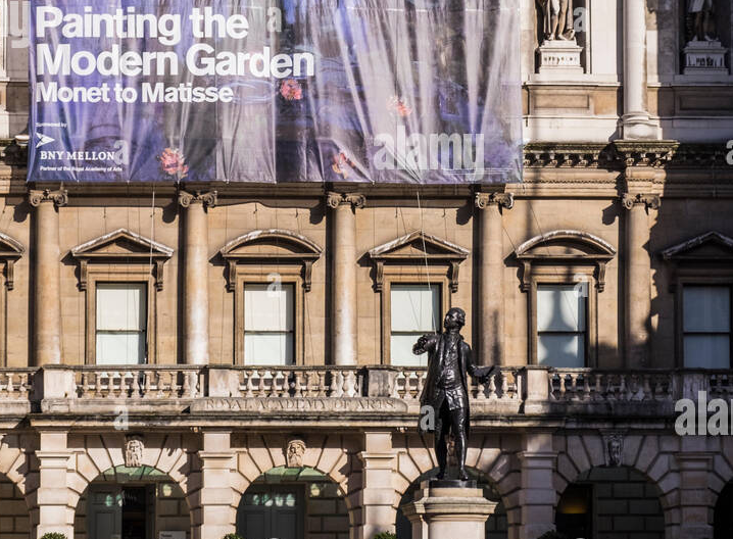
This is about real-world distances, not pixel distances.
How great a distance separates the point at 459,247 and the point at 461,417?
13771 millimetres

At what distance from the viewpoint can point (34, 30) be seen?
4798 centimetres

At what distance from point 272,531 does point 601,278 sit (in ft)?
27.4

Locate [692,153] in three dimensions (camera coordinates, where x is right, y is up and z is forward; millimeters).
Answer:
(6605, 2344, 48517)

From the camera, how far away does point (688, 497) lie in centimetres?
4587

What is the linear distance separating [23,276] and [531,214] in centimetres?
1025

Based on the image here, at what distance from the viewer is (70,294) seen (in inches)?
1893

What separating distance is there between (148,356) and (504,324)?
715 centimetres

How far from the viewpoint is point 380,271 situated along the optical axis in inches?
1902

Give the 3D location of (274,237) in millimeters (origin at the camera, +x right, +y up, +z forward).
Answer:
(-1845, 643, 48096)

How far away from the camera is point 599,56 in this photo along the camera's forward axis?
49.2 meters

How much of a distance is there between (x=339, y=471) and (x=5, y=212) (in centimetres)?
860

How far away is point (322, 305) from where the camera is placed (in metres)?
48.3

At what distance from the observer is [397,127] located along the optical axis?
47970 mm

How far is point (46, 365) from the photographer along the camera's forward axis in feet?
152

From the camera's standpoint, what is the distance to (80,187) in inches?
1895

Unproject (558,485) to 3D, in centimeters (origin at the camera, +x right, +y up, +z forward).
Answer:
(369, -414, 4615)

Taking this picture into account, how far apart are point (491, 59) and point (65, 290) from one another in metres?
9.67
